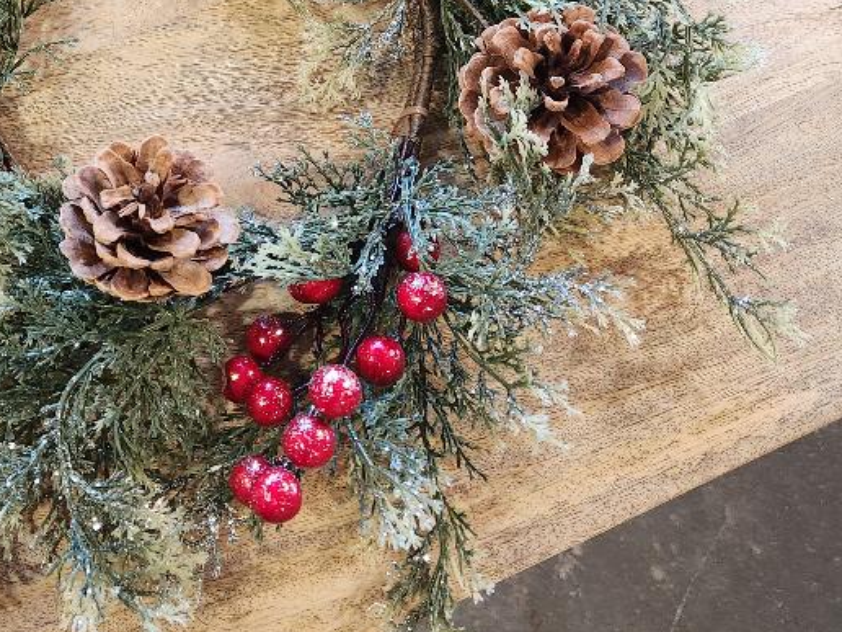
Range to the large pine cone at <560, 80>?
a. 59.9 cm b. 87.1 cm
a
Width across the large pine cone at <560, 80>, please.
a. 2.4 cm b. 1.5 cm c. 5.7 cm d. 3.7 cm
c
